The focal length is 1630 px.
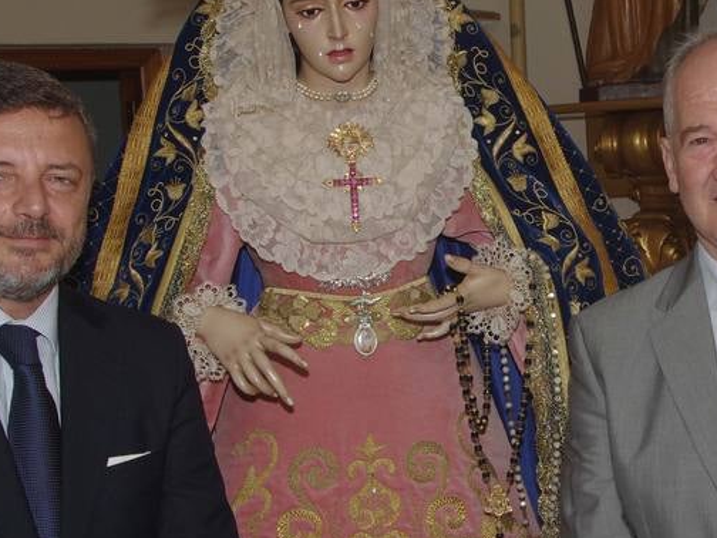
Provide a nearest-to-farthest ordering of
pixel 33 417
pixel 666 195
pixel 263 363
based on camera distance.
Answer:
pixel 33 417 < pixel 263 363 < pixel 666 195

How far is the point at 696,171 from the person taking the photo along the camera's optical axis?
2317 millimetres

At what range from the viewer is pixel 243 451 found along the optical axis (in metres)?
3.14

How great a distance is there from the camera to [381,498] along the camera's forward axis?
3085mm

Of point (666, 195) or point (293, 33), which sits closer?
point (293, 33)

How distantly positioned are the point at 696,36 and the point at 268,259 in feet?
3.57

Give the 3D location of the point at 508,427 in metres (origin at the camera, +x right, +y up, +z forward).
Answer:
(0.29, -0.31, 3.14)

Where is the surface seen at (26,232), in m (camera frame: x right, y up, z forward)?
(-0.45, 0.05, 2.32)

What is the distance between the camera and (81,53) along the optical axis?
22.3ft

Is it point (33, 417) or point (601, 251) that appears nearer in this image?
point (33, 417)

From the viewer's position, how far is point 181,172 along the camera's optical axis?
3.27 meters

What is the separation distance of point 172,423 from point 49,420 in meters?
0.21

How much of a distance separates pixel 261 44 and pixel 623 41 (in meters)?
3.28

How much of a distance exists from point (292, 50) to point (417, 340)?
2.05 ft

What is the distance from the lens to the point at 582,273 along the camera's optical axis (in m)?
3.16

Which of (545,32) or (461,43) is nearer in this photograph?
(461,43)

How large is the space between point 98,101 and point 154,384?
5724 mm

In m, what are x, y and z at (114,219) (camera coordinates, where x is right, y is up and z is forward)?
(-0.47, 0.10, 3.26)

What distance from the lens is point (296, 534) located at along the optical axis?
10.1 feet

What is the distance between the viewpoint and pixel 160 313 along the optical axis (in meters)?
3.17

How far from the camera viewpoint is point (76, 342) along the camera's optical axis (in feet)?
7.98

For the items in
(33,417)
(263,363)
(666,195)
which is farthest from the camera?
(666,195)

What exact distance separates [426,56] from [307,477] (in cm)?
86
